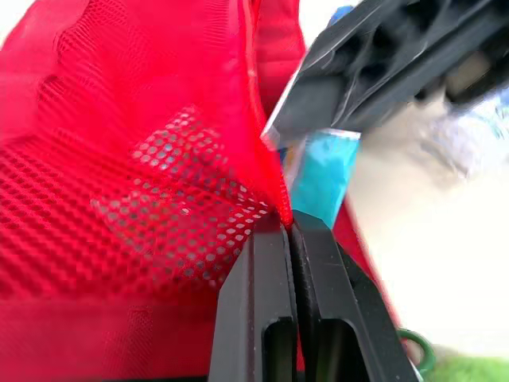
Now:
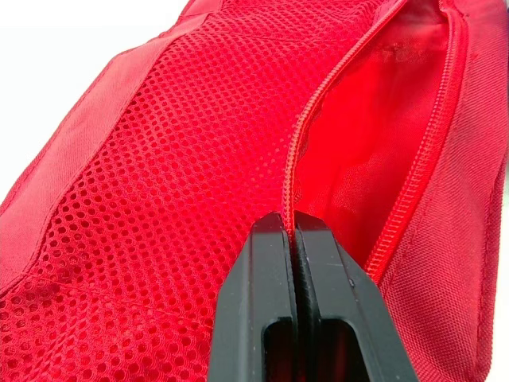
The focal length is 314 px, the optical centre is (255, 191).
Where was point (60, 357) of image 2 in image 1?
out of view
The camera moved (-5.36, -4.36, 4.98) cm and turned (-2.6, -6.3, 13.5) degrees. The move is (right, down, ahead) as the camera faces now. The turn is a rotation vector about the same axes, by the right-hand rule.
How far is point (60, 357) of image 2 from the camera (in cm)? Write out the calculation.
In image 1: out of view, so can't triangulate
Depth ≈ 9.3 cm
